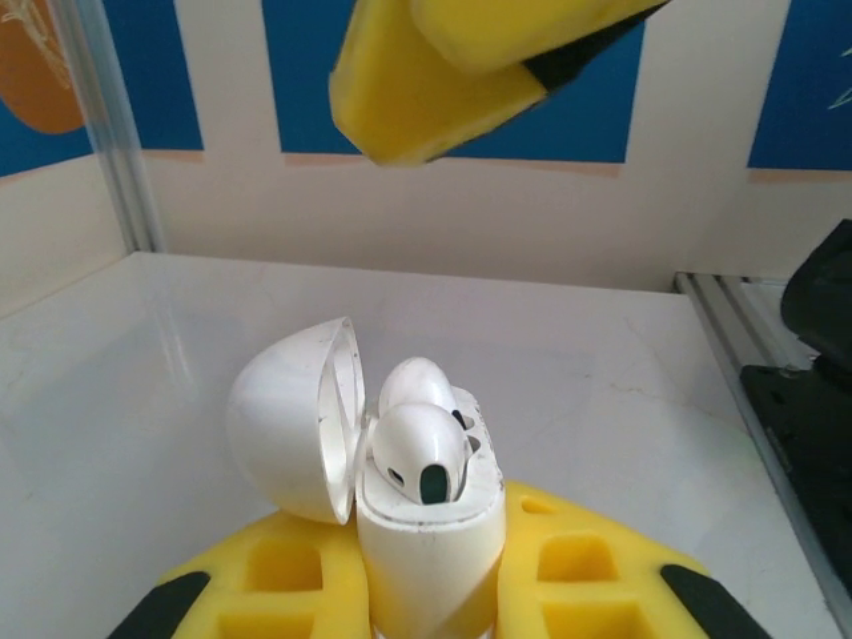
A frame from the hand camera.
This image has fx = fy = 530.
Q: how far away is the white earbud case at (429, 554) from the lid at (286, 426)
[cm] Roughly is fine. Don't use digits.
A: Two centimetres
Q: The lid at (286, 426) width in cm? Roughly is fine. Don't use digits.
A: Two centimetres
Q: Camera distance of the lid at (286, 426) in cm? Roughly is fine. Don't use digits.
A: Six centimetres
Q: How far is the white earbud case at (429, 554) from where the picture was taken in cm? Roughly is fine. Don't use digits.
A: Six centimetres
